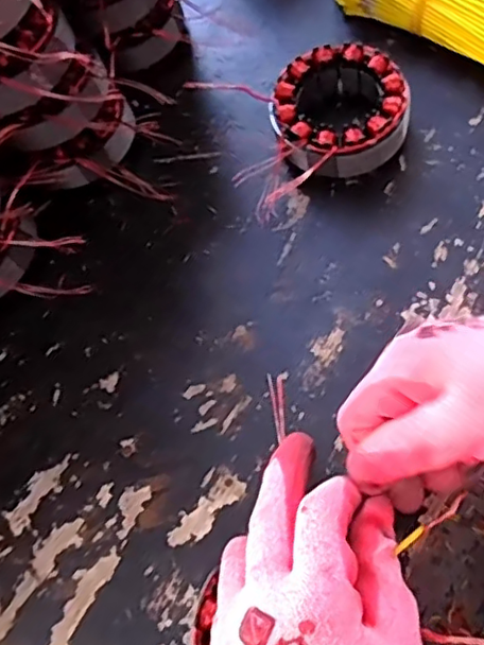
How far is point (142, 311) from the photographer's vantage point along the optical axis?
401 mm

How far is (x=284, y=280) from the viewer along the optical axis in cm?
38.8

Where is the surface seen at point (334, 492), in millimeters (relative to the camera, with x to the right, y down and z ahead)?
(38, 68, 254)

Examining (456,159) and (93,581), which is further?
(456,159)

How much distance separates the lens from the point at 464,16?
15.75 inches

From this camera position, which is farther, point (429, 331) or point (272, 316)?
point (272, 316)

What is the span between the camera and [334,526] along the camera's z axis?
241 mm

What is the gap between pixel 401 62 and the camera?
44.2 cm

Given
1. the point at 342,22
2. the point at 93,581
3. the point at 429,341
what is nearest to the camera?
the point at 429,341

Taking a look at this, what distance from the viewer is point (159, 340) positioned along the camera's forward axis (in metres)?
0.39

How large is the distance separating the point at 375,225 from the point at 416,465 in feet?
0.59

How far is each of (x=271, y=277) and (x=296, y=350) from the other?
0.172ft

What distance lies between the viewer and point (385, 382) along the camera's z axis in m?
0.27

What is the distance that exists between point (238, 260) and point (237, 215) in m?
0.03

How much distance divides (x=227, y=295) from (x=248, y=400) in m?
0.07

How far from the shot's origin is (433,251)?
0.37 metres

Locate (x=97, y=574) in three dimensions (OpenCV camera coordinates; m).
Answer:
(-0.072, 0.128, 0.340)

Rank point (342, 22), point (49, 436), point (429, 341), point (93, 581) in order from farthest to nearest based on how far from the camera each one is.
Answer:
1. point (342, 22)
2. point (49, 436)
3. point (93, 581)
4. point (429, 341)

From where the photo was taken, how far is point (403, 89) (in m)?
0.39

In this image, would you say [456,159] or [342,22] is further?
[342,22]

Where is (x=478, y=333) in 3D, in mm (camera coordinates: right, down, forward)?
(99, 4, 254)

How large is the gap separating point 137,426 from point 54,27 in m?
0.23

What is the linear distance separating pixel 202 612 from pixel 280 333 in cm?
15.4
